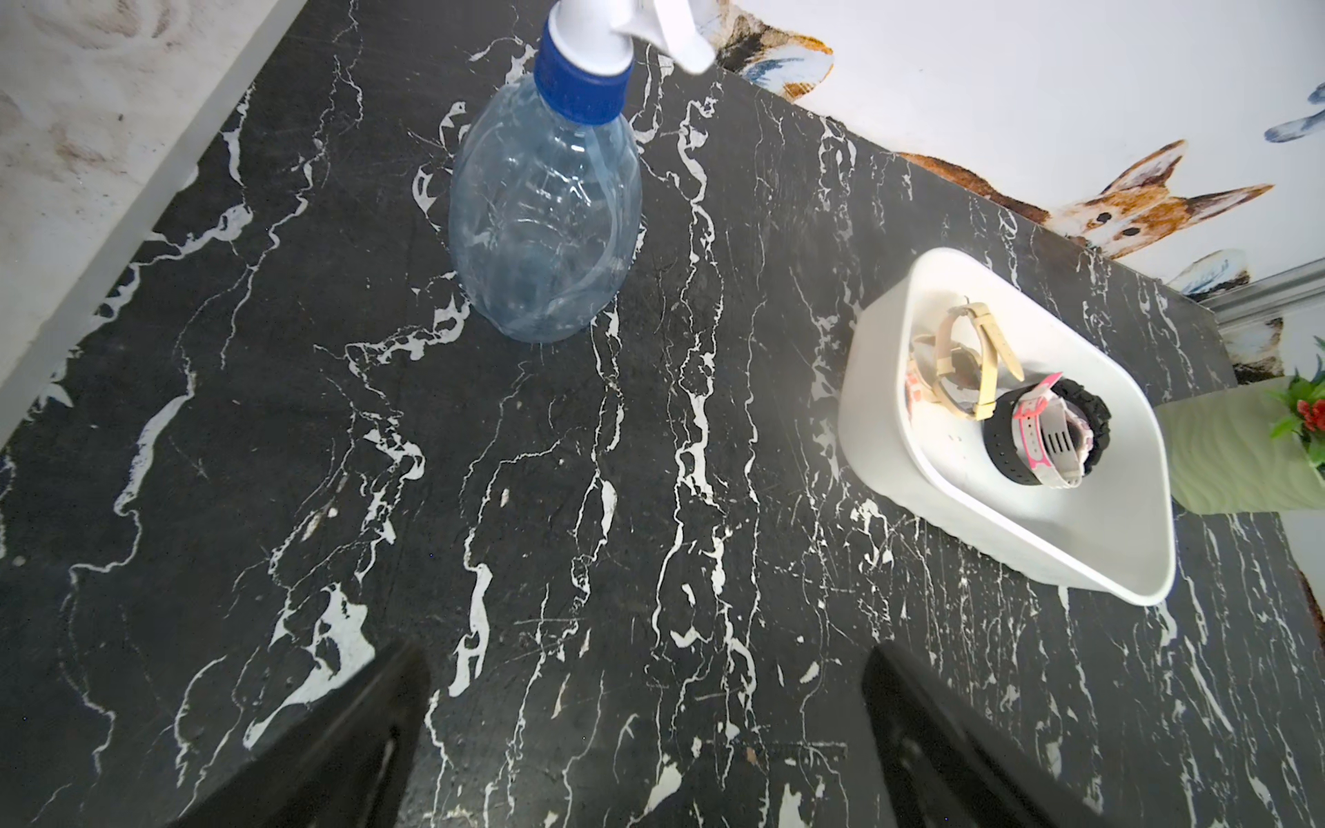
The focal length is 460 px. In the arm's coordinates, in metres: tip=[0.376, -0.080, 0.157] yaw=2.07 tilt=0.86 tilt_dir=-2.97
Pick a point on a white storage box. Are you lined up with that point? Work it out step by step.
White storage box: at (1087, 536)
Where the gripper would land, going straight down: (543, 612)
Error right in the picture ≈ 0.397 m
Error up in the picture ≈ 0.039 m
Picture right, in the arm's axes = (cos(yaw), sin(yaw)) = (cos(2.07), sin(2.07)) = (-0.479, 0.878)
Picture up, in the arm's axes = (-sin(yaw), cos(yaw)) = (-0.878, -0.479)
Move = error right × picture right + error up × picture up = 0.397 × (-0.479, 0.878) + 0.039 × (-0.878, -0.479) = (-0.224, 0.330) m
New position = tip + move = (0.376, -0.080) + (-0.224, 0.330) = (0.152, 0.250) m
Length of the move = √((-0.224)² + 0.330²) = 0.399 m
Lined up (within 0.02 m)? 0.399 ≥ 0.02, so no
